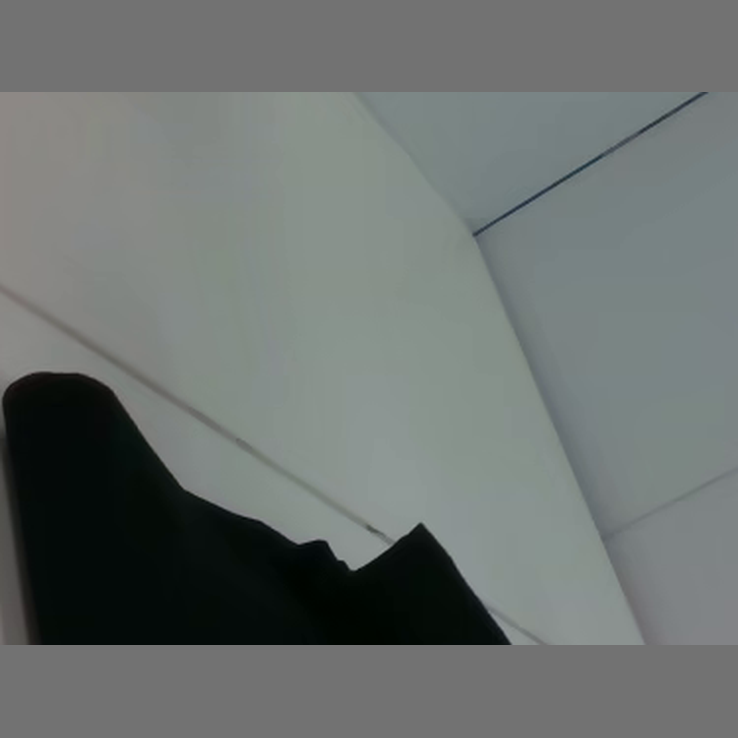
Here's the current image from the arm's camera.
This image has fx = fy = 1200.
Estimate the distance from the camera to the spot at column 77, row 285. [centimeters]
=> 46.2 centimetres.
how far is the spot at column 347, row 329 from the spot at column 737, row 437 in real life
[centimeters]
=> 46.3 centimetres.
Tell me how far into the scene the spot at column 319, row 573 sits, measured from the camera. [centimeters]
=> 47.4 centimetres.
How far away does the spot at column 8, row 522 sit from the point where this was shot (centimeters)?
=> 35.3 centimetres.
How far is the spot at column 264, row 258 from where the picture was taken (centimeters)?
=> 66.4 centimetres.
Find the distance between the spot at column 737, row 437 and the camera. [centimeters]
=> 103.8 centimetres.
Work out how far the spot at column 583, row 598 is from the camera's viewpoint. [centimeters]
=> 89.7 centimetres.
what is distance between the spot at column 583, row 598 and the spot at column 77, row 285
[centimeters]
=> 55.2 centimetres.
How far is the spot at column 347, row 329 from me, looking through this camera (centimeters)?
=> 72.7 centimetres.
